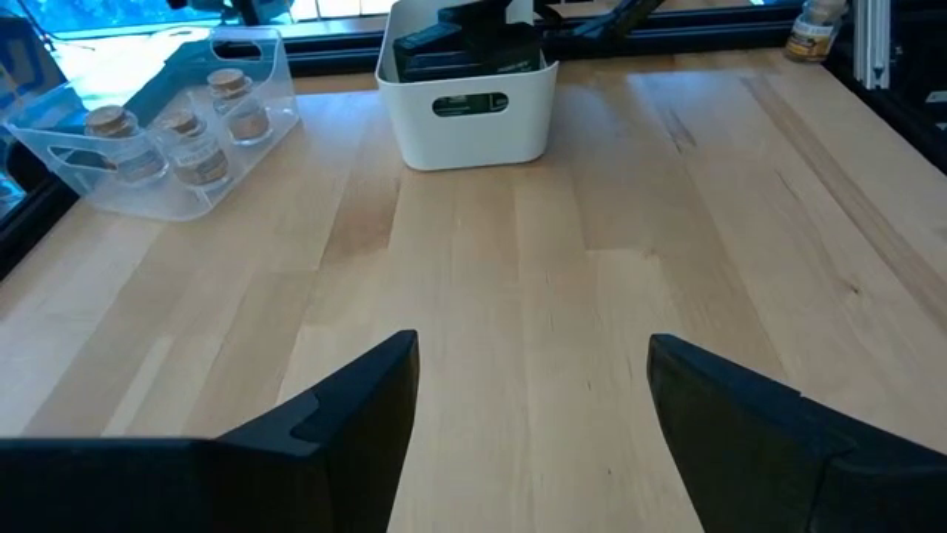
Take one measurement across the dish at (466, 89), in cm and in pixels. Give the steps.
Physical size ≈ 13.1 cm
Edges: (378, 85), (555, 85)
Apparent size = 555 − 378 = 177 px
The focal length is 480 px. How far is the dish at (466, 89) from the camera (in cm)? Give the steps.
Depth = focal length × physical size / apparent size = 480 × 13.1 / 177 = 35.5 cm
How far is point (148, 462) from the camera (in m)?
0.035
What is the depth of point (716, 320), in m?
0.283
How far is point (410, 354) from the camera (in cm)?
9.4
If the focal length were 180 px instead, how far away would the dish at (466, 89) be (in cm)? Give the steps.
Depth = focal length × physical size / apparent size = 180 × 13.1 / 177 = 13.3 cm
